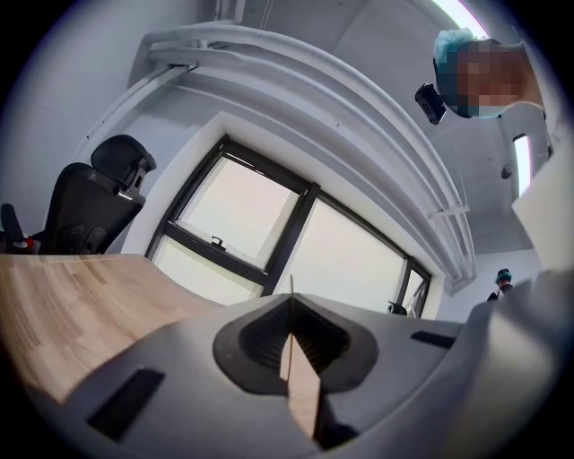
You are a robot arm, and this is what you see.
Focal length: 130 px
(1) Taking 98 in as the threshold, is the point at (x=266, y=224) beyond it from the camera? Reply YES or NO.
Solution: NO
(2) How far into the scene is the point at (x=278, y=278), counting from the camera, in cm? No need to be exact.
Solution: approx. 91 cm
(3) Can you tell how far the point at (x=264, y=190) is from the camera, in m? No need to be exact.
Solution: approx. 1.06 m
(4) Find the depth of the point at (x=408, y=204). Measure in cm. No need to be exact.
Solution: approx. 104 cm
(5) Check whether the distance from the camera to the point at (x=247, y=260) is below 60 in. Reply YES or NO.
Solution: YES
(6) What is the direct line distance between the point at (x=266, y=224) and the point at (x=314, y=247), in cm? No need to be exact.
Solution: approx. 44 cm
